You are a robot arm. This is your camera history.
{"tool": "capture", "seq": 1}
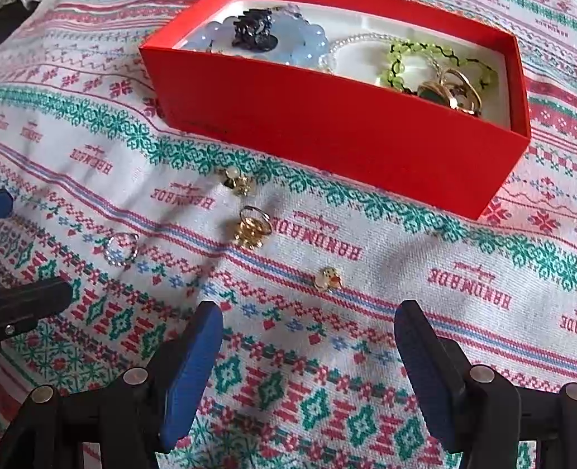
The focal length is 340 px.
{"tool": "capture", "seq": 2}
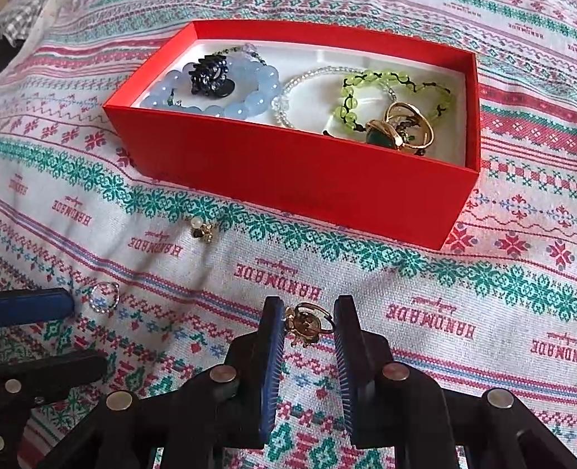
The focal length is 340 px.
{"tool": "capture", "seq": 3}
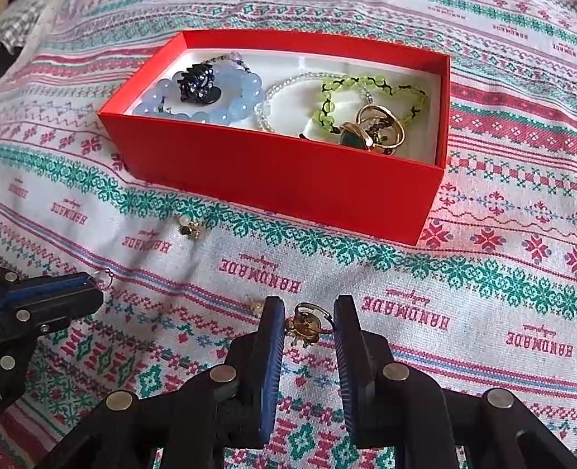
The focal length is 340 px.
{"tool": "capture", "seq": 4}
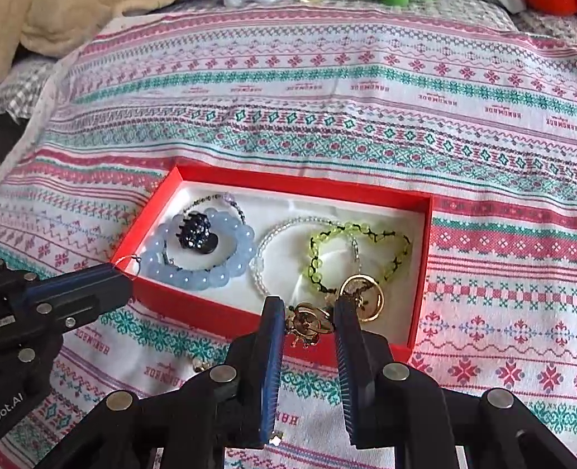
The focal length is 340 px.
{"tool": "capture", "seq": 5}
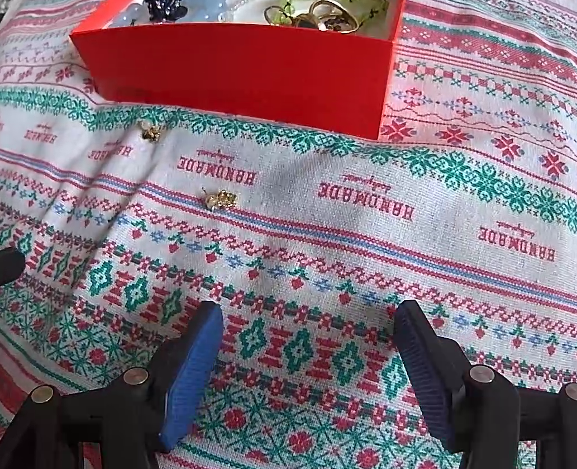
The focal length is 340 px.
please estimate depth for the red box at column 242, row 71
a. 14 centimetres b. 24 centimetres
a

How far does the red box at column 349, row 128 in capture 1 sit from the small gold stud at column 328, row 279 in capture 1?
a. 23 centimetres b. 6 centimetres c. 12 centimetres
b

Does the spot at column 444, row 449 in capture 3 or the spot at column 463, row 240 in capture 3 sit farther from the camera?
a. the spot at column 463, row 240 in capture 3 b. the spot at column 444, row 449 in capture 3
a

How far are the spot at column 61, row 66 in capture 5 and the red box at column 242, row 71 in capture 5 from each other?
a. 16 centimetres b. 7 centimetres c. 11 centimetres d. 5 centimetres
a

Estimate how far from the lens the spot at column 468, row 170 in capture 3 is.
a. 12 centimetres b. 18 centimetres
b

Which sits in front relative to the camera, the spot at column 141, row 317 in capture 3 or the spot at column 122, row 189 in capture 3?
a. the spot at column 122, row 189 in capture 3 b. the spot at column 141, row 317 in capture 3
b

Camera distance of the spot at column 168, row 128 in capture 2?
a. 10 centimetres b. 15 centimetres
b

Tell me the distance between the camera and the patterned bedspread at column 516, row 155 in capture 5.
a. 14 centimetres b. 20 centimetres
a

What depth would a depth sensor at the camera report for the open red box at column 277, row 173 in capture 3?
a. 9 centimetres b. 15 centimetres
b

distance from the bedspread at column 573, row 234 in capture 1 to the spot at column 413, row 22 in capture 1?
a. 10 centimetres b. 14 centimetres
b

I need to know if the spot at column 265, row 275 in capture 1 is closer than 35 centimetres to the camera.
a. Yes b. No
a

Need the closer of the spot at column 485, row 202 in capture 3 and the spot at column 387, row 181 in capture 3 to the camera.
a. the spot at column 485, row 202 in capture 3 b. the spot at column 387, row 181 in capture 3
b

